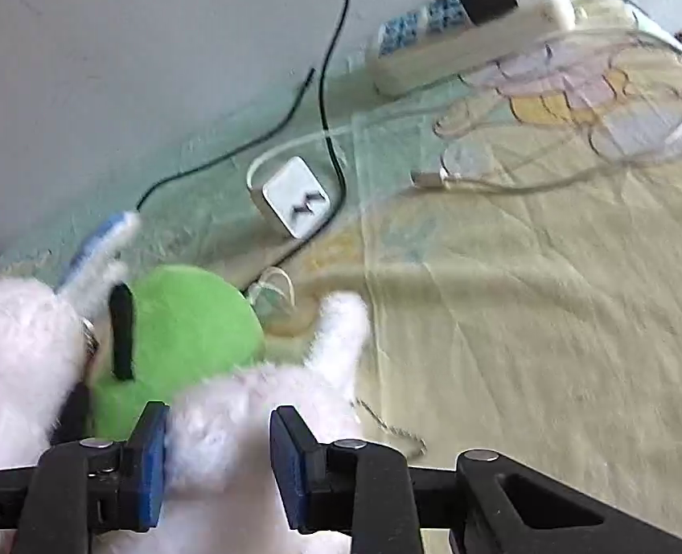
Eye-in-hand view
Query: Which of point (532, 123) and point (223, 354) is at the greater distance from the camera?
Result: Point (532, 123).
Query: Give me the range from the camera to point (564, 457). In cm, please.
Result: 18.5 cm.
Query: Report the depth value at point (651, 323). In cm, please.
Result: 20.3 cm.
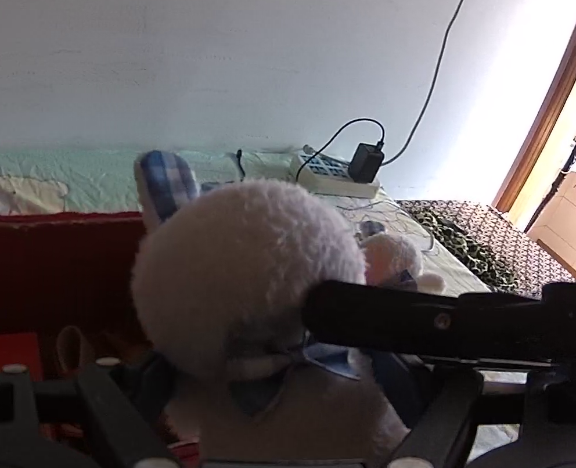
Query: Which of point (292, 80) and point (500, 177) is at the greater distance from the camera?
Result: Point (500, 177).
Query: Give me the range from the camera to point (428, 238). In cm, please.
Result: 76.1 cm.
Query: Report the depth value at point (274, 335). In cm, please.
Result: 11.6 cm.
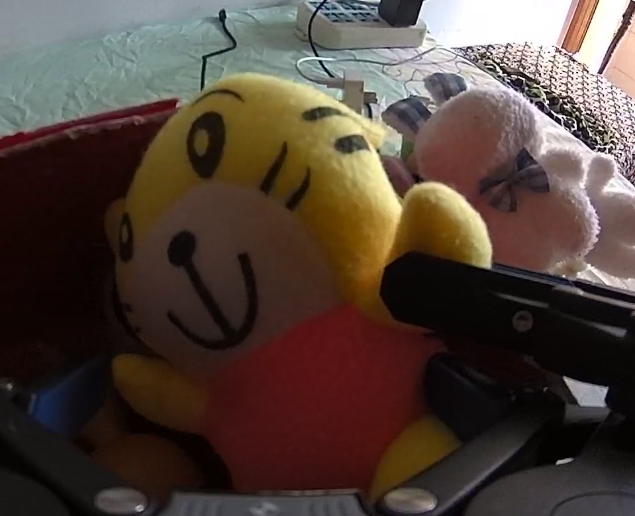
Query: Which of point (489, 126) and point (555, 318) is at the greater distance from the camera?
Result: Point (489, 126).
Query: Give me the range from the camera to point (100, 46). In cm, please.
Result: 48.8 cm.
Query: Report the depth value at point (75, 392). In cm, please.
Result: 10.8 cm.
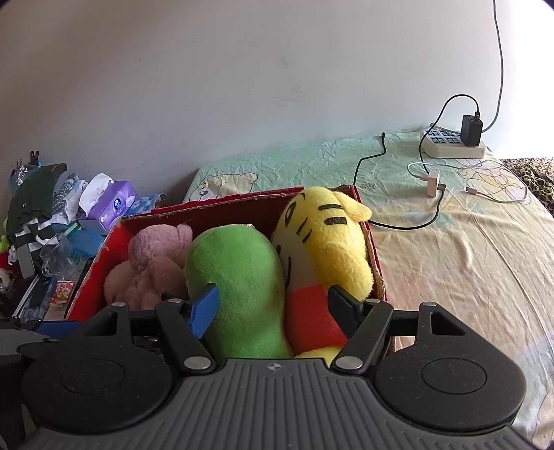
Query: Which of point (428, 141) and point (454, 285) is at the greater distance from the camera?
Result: Point (428, 141).
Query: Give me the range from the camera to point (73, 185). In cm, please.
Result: 54.1 cm.
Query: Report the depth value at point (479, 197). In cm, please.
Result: 37.2 cm.
